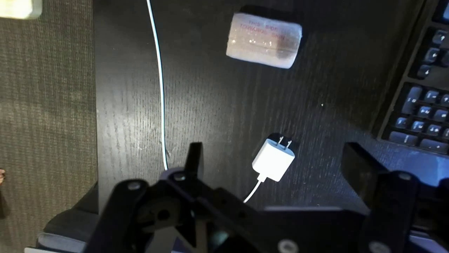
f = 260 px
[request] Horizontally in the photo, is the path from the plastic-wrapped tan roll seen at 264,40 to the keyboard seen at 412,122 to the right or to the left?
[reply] Right.
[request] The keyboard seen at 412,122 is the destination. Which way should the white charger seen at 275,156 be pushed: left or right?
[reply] Right.
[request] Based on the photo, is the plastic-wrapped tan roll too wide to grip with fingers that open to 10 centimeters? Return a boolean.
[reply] False
